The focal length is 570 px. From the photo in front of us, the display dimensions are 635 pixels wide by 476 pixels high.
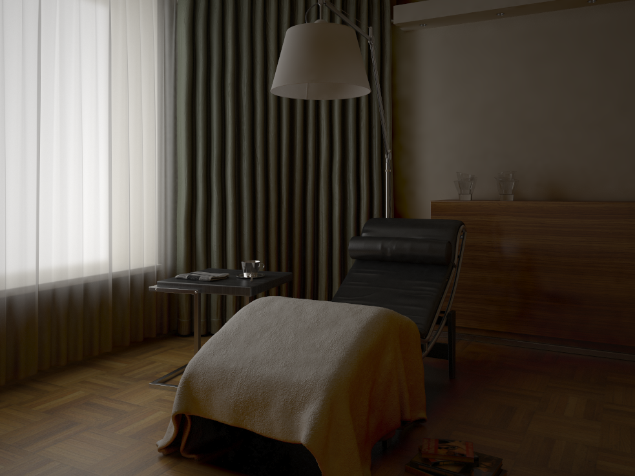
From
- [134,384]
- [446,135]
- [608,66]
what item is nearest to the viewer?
[134,384]

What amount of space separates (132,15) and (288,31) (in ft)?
4.78

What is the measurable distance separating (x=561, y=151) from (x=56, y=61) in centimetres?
312

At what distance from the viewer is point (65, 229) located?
9.99 feet

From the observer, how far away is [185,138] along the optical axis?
3.68 meters

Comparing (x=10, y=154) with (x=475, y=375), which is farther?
(x=475, y=375)

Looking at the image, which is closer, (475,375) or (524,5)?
(475,375)

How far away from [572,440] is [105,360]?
2.43 metres

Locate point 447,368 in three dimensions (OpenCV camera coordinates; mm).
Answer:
(706, 704, 3153)

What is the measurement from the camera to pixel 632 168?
11.7 ft

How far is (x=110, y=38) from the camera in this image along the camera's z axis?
322 centimetres

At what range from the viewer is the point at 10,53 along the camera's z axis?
2.74 m

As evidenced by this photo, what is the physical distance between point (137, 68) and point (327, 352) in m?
2.33

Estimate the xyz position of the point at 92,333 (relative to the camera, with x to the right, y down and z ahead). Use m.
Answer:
(-1.26, 0.53, 3.26)

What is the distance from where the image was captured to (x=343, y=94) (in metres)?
2.70

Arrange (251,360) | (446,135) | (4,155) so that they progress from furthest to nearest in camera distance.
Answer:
1. (446,135)
2. (4,155)
3. (251,360)

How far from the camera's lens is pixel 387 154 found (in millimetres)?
3582

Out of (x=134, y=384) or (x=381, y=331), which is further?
(x=134, y=384)

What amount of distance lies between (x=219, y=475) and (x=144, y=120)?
2.28 metres

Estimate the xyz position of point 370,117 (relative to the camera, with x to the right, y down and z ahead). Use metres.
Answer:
(0.38, -0.87, 4.08)

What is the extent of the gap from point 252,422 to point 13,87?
6.70ft

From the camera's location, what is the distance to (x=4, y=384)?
2804 mm

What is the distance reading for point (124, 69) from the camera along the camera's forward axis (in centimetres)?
334
